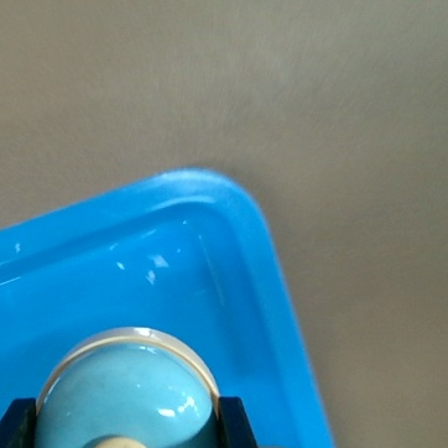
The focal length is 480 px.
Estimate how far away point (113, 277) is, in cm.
23.5
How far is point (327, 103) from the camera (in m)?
0.24
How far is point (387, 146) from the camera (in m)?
0.25
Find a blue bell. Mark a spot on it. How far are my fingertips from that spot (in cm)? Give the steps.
Where the fingertips would meet: at (126, 418), depth ~ 16.4 cm
Blue bell: at (125, 444), depth ~ 12.8 cm
Ahead = object depth - fingertip depth = 12.8 - 16.4 = -3.6 cm
Right of the fingertips ~ 0.2 cm
Down from the fingertips ~ -0.6 cm
Distance = sqrt(ahead**2 + right**2 + down**2) = sqrt((-3.6)**2 + 0.2**2 + (-0.6)**2) = 3.7 cm
